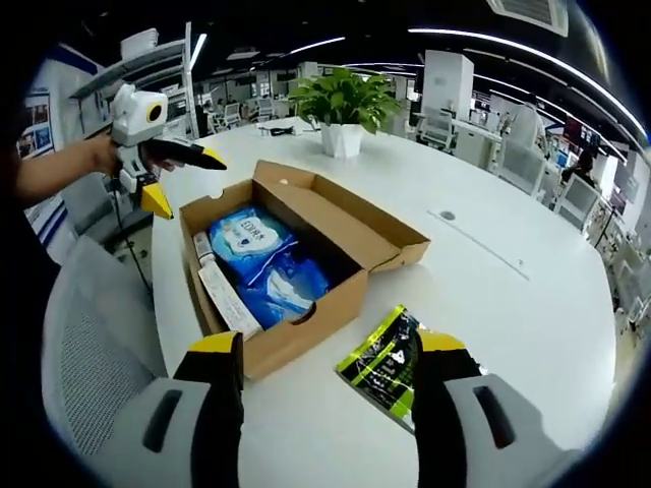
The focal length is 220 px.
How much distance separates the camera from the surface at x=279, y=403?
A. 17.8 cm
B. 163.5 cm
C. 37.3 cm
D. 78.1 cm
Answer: A
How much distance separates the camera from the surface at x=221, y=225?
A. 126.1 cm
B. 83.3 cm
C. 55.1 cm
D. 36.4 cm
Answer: D
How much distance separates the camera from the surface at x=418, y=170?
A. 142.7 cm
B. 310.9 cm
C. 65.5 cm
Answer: C
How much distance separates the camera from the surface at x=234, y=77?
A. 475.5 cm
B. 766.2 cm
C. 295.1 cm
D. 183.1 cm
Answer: A
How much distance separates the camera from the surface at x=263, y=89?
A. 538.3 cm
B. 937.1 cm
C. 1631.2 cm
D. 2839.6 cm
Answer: A
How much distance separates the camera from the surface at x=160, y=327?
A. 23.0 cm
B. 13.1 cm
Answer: A
